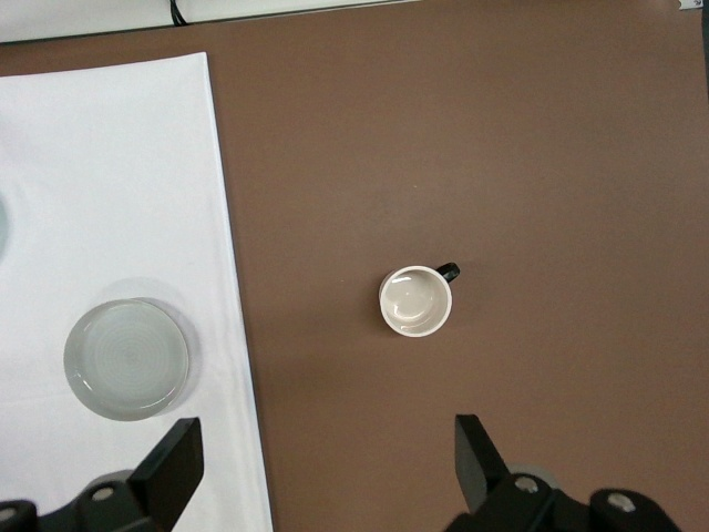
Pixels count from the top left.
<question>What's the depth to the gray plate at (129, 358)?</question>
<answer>Around 63.8 centimeters.</answer>
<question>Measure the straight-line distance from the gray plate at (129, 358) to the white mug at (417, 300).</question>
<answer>Around 44.1 centimeters.</answer>
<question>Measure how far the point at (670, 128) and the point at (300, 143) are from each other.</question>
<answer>Around 56.0 centimeters.</answer>
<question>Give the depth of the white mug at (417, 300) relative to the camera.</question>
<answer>Around 65.0 centimeters.</answer>
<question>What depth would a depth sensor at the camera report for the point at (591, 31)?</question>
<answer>Around 63.4 centimeters.</answer>
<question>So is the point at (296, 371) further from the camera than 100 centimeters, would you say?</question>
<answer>Nope.</answer>
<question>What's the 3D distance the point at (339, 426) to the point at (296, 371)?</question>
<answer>Around 10.7 centimeters.</answer>
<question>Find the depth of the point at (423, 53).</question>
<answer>Around 63.3 centimeters.</answer>
